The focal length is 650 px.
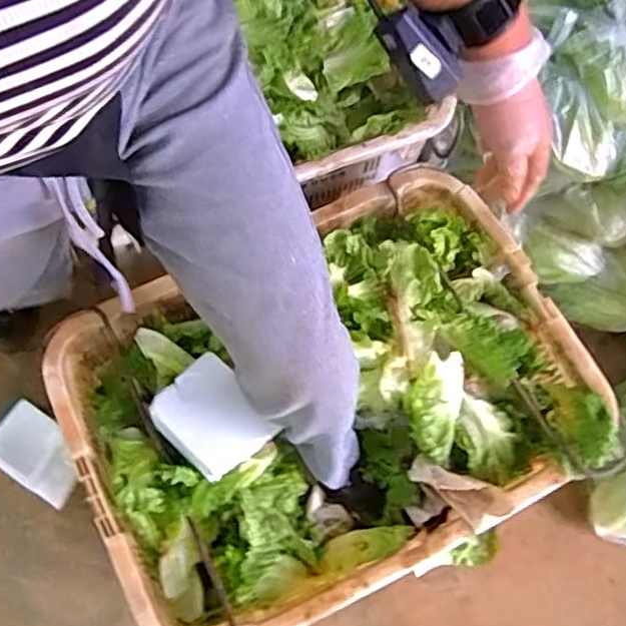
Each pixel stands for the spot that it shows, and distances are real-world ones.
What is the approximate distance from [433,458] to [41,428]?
0.695m

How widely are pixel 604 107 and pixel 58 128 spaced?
3.073 ft

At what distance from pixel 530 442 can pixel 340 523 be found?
277 mm

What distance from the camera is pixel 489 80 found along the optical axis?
19.11 inches

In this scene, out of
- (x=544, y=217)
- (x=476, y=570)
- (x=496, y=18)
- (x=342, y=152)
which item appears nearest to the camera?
(x=496, y=18)

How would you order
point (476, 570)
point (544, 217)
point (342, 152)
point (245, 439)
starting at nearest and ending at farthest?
1. point (245, 439)
2. point (342, 152)
3. point (476, 570)
4. point (544, 217)

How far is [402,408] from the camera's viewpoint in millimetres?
892

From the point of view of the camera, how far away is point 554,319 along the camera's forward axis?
0.937 m

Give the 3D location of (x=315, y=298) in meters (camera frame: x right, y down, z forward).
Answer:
(-0.001, -0.013, 0.542)

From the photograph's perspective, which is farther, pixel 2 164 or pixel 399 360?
pixel 399 360

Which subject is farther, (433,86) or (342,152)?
(342,152)

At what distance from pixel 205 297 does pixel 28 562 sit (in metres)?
0.797

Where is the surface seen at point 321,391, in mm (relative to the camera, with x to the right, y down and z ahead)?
(4, 66, 562)

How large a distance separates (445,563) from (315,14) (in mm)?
959

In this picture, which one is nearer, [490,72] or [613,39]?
[490,72]

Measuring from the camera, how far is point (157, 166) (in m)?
0.483

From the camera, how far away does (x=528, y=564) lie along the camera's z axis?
113.4 centimetres

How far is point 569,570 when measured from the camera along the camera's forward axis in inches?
44.99

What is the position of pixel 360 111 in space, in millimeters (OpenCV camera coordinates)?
(76, -346, 1110)

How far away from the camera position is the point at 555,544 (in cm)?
115.2

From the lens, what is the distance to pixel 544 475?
2.797ft

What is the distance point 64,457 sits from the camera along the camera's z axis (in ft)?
3.658

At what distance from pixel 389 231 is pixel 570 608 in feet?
2.242
